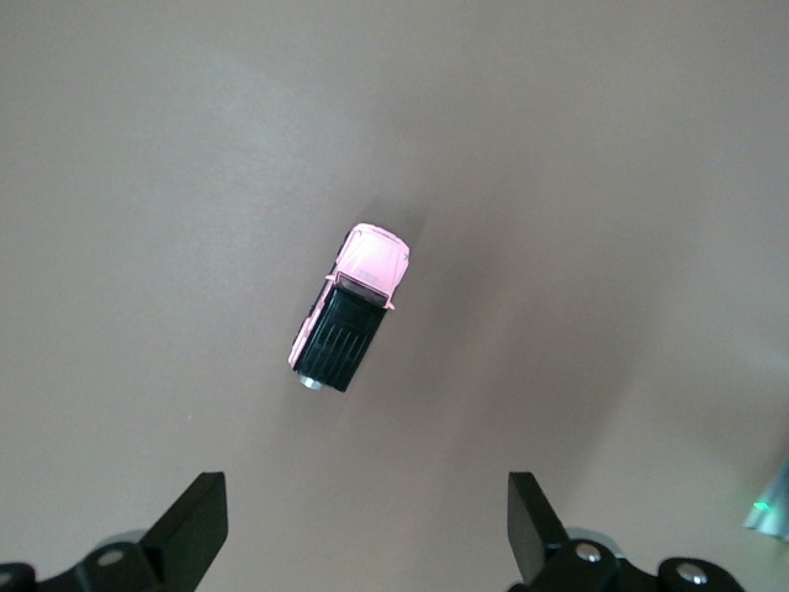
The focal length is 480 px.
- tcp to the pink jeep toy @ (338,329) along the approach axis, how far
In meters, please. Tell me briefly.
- Approximately 0.188 meters.
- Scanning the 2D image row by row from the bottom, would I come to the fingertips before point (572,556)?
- No.
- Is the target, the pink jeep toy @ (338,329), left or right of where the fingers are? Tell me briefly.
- Going by the photo, left.
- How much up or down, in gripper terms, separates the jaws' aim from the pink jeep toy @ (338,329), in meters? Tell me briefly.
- Just 0.025 meters up.
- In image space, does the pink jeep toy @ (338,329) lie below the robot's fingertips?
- No.
